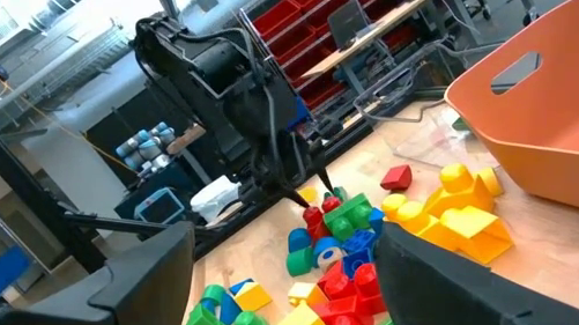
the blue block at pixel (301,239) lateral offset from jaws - Right 54 mm.
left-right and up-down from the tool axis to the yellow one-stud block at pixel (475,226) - Right 180 mm / down 101 mm.
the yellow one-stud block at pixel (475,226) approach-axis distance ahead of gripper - 187 mm.
